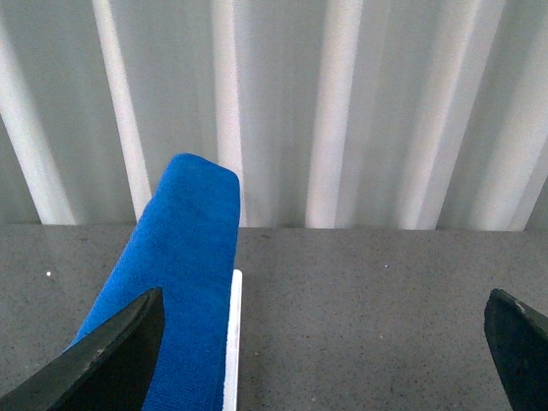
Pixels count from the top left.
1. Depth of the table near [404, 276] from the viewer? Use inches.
Relative to the camera, the table near [404, 276] sits at a depth of 22 inches.
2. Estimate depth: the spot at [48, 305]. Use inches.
Measured from the camera, the spot at [48, 305] is 19 inches away.
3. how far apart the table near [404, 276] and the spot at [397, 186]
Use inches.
The distance from the table near [404, 276] to the spot at [397, 186] is 6 inches.
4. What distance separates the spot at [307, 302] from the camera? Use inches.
The depth of the spot at [307, 302] is 20 inches.
